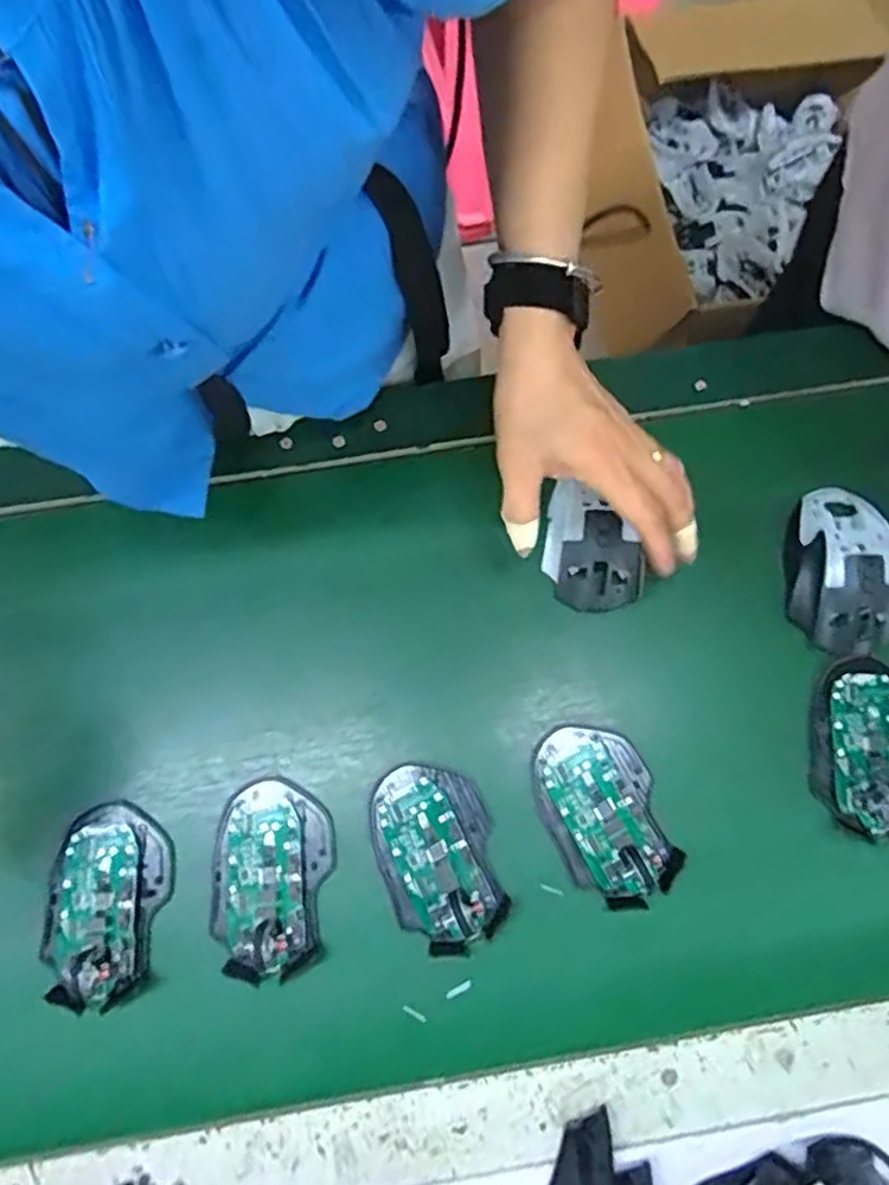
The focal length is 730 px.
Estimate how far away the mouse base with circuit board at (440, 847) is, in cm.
45.8
